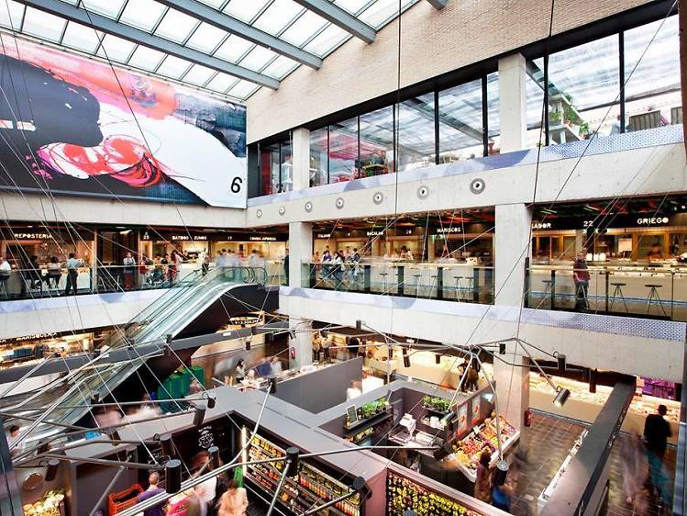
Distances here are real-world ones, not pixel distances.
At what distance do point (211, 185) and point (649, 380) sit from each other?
18.1 meters

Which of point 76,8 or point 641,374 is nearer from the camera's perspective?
point 641,374

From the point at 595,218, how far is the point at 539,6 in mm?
5776

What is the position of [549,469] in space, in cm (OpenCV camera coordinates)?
(493, 505, 917)

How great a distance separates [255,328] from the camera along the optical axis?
264 inches

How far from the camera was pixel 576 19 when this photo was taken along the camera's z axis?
9020 mm

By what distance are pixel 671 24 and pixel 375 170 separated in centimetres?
857

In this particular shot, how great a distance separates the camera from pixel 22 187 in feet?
43.6

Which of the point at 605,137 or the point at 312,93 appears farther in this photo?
the point at 312,93

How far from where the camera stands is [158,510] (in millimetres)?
5670

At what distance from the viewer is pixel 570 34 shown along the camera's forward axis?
9388 mm

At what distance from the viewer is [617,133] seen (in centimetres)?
880

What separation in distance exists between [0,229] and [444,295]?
44.8ft

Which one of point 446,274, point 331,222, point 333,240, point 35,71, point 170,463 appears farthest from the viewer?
point 333,240

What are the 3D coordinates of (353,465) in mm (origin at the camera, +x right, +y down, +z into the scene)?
(150, 3083, 5700)

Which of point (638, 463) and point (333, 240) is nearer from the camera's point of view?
point (638, 463)

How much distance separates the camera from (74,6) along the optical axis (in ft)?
39.6

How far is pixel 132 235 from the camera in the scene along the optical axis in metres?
18.7

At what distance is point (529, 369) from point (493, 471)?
10.9 ft

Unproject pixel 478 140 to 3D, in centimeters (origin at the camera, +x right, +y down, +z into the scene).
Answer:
(403, -352, 1146)

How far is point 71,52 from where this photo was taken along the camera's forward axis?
14659 millimetres

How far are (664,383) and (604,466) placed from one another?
20.1 feet

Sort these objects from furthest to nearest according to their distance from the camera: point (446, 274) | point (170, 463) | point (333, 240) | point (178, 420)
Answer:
1. point (333, 240)
2. point (446, 274)
3. point (178, 420)
4. point (170, 463)
